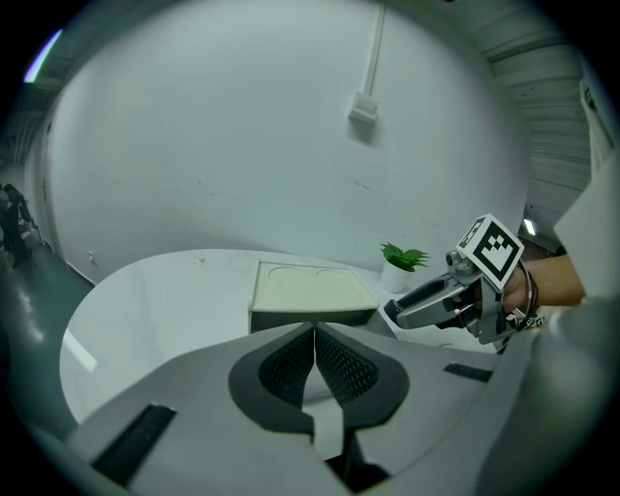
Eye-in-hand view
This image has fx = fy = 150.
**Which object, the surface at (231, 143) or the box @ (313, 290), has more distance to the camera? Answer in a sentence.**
It's the surface at (231, 143).

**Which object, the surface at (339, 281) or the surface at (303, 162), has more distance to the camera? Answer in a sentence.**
It's the surface at (303, 162).

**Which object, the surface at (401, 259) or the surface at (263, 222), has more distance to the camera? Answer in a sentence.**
It's the surface at (263, 222).

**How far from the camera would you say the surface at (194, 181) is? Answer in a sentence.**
The depth is 420 millimeters.

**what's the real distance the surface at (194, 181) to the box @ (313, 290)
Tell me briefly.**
~560 millimeters

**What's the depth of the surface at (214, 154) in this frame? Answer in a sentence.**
I'd say 394 millimeters.

